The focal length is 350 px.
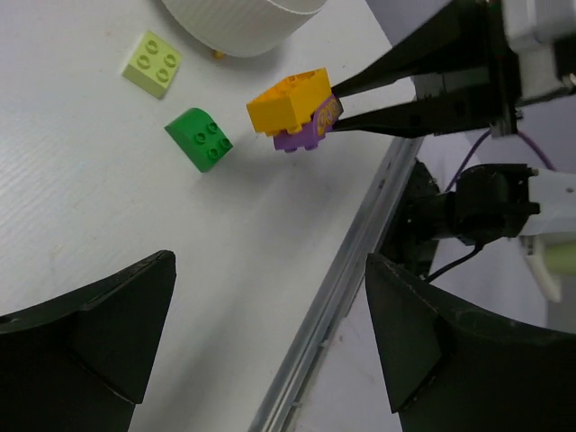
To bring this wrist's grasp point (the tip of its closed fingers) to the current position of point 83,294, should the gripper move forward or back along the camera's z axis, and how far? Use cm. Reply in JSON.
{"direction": "back", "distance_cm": 5.5}

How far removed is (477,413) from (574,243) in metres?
0.962

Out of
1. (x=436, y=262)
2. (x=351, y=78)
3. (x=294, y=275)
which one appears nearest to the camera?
(x=351, y=78)

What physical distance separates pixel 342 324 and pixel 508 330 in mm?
334

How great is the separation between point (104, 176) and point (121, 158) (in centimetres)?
1.9

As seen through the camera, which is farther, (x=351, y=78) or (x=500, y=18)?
(x=351, y=78)

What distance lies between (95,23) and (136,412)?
0.944 feet

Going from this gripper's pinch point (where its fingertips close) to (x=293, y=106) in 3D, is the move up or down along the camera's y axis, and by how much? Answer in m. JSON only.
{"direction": "up", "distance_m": 0.084}

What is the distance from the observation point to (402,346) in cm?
10.2

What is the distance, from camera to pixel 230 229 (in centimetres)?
31.7

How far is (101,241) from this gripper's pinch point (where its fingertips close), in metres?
0.155

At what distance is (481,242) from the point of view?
41.5 cm

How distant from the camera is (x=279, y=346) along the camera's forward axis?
33.2cm

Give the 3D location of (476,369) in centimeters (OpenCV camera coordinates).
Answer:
(3.5, 2.7, 6.3)

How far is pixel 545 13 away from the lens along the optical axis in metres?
0.136

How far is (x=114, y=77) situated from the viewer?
27.0 cm

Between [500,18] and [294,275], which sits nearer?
[500,18]

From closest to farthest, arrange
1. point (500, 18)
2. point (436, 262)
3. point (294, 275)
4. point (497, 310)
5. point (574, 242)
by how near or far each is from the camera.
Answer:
point (500, 18) < point (294, 275) < point (436, 262) < point (497, 310) < point (574, 242)

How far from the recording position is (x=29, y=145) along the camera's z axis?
0.227 m

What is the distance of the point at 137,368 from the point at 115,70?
0.794ft

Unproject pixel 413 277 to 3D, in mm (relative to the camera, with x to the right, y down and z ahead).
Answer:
(42, 18, 112)

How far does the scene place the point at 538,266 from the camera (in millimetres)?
827

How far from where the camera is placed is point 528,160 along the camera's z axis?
663mm

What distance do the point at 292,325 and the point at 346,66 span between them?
345 millimetres

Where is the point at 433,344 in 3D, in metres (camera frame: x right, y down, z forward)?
(0.035, 0.029, 0.081)

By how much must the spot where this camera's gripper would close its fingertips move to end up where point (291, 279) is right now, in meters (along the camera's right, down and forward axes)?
(0.015, 0.043, 0.204)

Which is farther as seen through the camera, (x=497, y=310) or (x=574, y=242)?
(x=574, y=242)
